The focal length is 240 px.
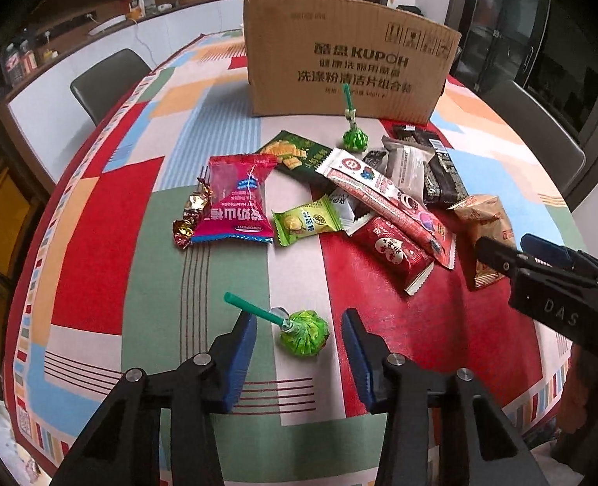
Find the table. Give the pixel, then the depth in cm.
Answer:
(107, 230), 17.0 cm

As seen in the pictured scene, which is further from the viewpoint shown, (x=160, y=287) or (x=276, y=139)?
(x=276, y=139)

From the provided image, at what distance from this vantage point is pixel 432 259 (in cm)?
15.2

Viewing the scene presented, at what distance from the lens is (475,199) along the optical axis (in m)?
0.16

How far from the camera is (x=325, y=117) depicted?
0.839 feet

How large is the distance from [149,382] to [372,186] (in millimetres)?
168

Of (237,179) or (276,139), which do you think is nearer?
(237,179)

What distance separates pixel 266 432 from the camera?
0.337 ft

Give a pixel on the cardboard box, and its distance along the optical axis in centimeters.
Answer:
[348,63], 19.5 centimeters

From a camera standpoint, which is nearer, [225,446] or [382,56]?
[225,446]

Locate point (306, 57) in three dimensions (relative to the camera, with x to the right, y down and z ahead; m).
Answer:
(0.008, -0.188, 0.189)

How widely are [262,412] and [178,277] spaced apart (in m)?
0.10

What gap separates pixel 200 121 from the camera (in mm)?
257

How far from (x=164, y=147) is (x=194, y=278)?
17.8cm

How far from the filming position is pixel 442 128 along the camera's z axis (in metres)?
0.27

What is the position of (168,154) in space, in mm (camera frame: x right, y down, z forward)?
(-142, -98, 222)

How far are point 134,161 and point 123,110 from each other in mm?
212

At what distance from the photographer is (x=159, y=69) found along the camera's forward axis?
1.323 feet

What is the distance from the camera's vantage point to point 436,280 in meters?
0.15

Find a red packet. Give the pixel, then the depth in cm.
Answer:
(395,254), 14.6 cm
